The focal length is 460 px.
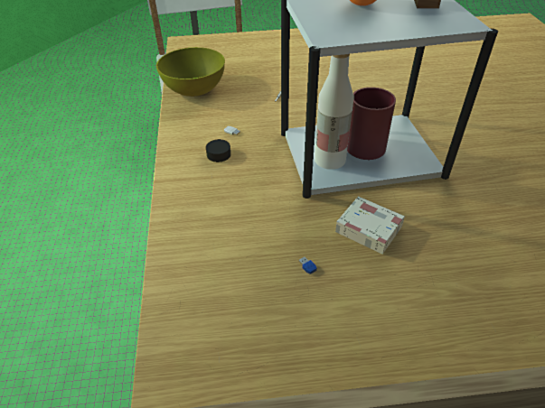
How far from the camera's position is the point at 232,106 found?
1066 mm

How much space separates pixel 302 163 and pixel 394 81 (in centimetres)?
41.1

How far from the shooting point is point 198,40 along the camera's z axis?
132.6cm

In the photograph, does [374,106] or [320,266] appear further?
[374,106]

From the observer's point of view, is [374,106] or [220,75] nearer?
[374,106]

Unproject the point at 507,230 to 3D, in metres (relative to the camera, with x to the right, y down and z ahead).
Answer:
(0.392, 0.045, 0.775)

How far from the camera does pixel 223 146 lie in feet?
3.019

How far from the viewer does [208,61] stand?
3.757ft

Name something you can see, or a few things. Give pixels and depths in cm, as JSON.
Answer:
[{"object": "box", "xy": [370, 225], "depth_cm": 75.1}, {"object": "mug", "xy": [371, 123], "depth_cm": 83.9}, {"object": "bottle", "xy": [334, 115], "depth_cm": 79.6}, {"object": "bowl", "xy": [191, 68], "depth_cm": 115.4}]

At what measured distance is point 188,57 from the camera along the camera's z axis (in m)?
1.146

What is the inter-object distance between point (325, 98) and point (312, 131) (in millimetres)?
82

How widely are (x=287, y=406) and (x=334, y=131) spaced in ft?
1.669

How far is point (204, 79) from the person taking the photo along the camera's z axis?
40.78 inches

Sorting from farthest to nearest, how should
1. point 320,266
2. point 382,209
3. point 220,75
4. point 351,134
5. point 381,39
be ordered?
1. point 220,75
2. point 351,134
3. point 382,209
4. point 320,266
5. point 381,39

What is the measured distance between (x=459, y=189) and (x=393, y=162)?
128 millimetres

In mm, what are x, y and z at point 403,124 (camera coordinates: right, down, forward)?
(276, -169, 983)

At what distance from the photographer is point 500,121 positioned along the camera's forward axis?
1.009 m

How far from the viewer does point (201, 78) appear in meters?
1.030
